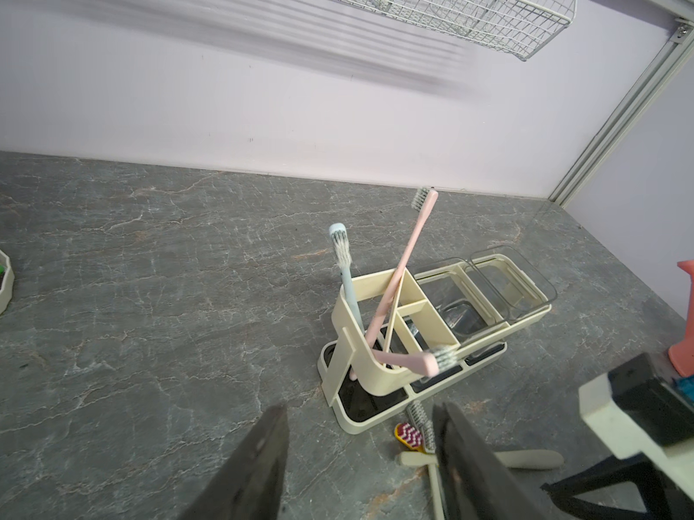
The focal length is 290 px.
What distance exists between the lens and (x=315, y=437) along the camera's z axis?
260 millimetres

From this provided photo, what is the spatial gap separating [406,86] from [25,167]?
0.57 meters

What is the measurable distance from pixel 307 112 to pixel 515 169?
51.2cm

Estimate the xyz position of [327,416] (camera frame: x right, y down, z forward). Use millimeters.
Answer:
(-17, 136, 274)

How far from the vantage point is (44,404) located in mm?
236

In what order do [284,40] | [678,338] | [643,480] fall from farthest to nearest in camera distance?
[678,338], [284,40], [643,480]

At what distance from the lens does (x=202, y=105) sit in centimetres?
45.9

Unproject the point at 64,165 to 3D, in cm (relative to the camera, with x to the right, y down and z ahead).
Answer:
(-39.4, -12.4, 41.9)

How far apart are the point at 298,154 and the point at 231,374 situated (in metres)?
0.39

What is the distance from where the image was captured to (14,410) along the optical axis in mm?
230

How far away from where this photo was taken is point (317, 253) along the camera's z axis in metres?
0.41

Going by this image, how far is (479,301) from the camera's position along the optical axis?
28.8 centimetres

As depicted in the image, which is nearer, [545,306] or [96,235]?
[545,306]

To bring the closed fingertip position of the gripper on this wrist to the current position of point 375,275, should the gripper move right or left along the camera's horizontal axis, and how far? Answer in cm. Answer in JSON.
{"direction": "right", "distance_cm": 2.2}

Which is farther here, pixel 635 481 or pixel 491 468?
pixel 635 481

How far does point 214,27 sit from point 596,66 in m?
0.70

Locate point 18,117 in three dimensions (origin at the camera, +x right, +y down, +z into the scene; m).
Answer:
(-0.454, -0.186, 0.418)

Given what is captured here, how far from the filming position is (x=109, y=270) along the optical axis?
0.33 metres

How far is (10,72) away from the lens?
386 millimetres

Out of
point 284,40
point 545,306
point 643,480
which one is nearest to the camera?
point 643,480

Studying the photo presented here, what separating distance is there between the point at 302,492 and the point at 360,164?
50.2 centimetres

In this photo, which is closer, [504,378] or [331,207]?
[504,378]

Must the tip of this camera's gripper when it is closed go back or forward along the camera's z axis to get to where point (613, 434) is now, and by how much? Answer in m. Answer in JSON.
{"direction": "forward", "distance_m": 0.051}

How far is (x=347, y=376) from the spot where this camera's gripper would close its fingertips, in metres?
0.20

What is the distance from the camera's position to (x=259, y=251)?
0.39 metres

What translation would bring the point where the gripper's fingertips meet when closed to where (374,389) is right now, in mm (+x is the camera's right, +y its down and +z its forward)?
(17, 37, 114)

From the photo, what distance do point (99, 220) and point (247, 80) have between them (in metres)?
0.27
